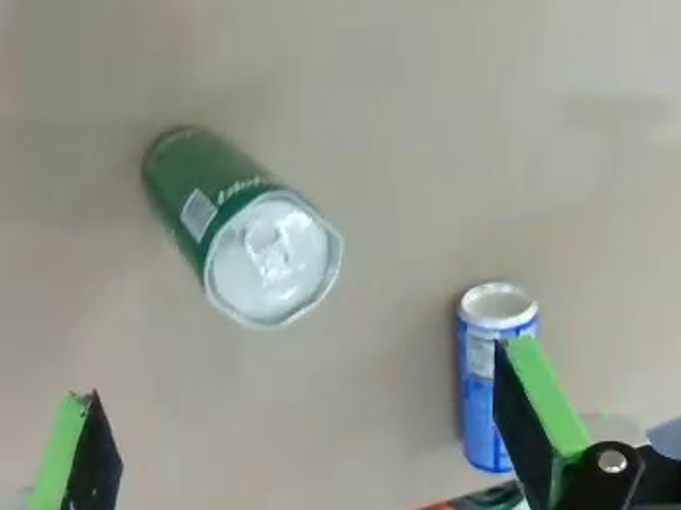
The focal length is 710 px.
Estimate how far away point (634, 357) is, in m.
0.560
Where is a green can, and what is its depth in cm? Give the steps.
Location: (261, 250)
Edges: (192, 266), (277, 181)
Size in the image = sqrt((277 - 192)**2 + (266 - 181)**2) = 120 px
Real size ~ 4.3 cm
Distance from the camera = focal length * real size / size in the image = 710 * 4.3 / 120 = 25.4 cm
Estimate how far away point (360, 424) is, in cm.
45.8
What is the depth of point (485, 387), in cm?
44.2
